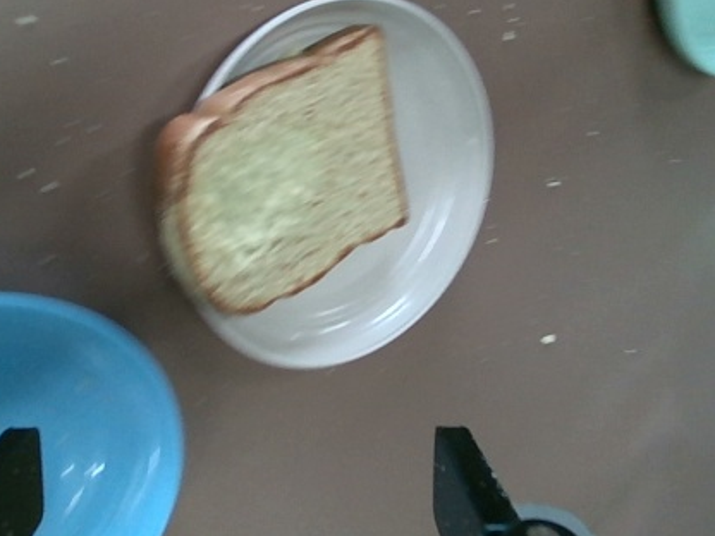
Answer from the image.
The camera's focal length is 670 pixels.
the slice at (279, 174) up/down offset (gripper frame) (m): up: 0.056
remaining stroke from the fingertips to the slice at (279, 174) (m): 0.155
